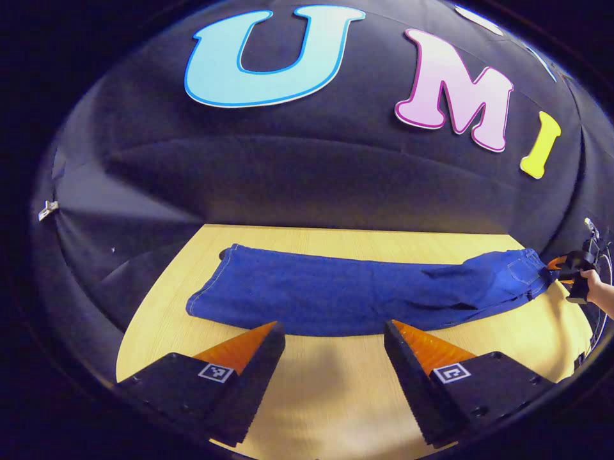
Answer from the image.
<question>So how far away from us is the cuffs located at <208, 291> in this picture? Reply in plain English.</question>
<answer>Looks like 34.7 cm.</answer>
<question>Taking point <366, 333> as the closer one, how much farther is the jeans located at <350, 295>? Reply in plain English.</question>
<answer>Something like 7.1 cm.</answer>
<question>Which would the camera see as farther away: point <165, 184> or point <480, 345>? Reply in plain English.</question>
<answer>I think point <165, 184>.</answer>
